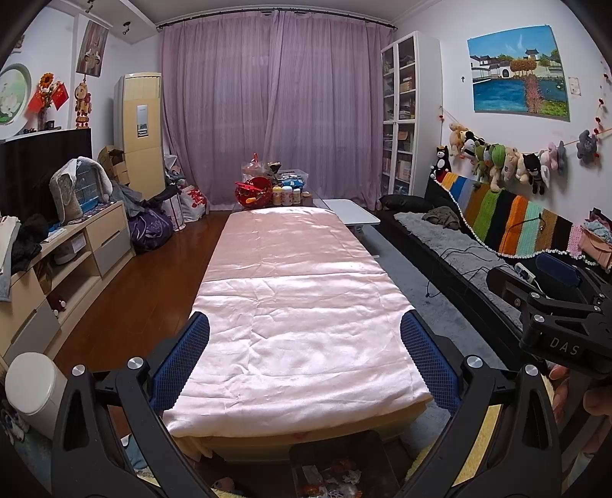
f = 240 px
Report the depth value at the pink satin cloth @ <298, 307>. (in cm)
54.0 cm.
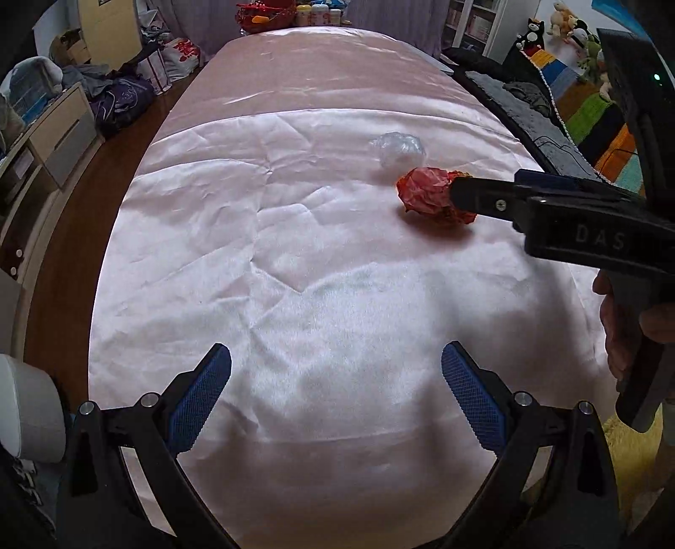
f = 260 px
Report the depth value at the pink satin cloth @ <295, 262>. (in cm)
17.3 cm.
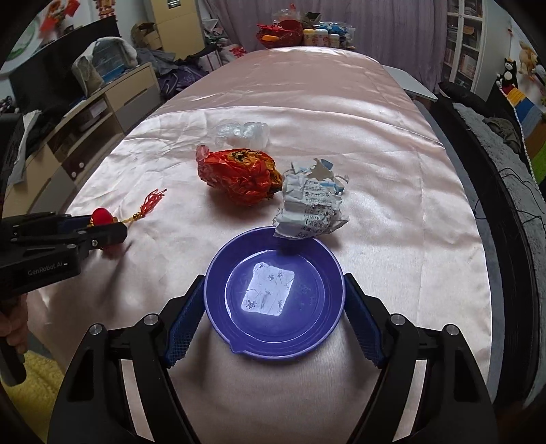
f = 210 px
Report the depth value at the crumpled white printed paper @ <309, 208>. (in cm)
11.8 cm.
